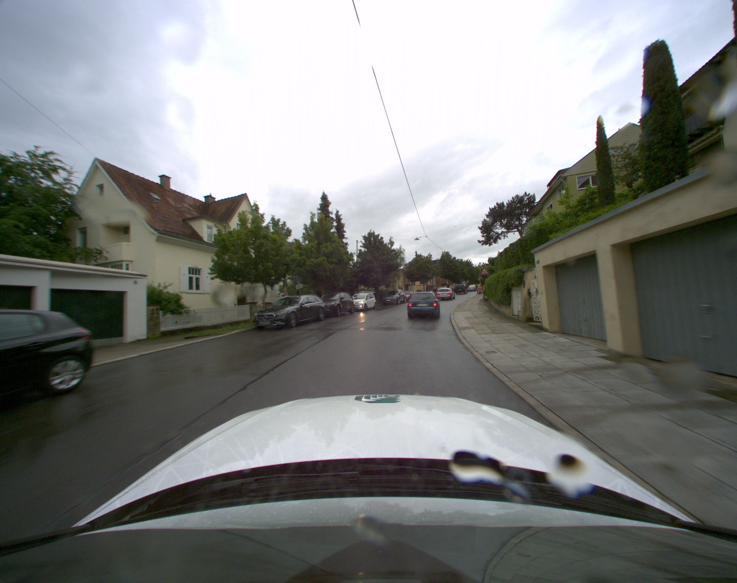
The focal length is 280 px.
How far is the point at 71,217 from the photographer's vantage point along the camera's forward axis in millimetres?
18314

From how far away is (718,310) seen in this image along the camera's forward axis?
12.8 ft

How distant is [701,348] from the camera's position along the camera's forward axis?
13.6ft

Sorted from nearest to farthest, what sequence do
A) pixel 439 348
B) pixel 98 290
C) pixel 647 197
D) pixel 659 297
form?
pixel 647 197 → pixel 659 297 → pixel 439 348 → pixel 98 290

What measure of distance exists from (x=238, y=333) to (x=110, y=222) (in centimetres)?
1366

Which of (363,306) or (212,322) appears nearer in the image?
(212,322)

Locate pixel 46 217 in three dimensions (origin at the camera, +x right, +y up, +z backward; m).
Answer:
(-18.05, 3.92, -15.20)

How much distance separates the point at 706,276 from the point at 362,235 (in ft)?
102

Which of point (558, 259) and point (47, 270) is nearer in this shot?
point (558, 259)

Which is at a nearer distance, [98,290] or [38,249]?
[98,290]

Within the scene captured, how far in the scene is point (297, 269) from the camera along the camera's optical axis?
2055 centimetres

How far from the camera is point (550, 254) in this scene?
782cm

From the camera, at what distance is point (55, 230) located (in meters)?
15.6

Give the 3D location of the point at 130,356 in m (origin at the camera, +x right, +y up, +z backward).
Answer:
(-6.59, -1.78, -7.49)

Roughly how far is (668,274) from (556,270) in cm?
373

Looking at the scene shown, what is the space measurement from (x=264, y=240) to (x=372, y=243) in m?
18.6

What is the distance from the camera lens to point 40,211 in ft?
47.3

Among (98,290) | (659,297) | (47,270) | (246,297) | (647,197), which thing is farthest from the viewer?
(246,297)

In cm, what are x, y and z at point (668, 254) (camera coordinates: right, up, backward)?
(491, 57, -459)

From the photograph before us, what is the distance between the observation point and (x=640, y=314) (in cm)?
523

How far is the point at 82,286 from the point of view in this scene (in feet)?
34.3

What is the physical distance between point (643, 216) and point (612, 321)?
2063mm

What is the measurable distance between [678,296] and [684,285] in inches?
7.6
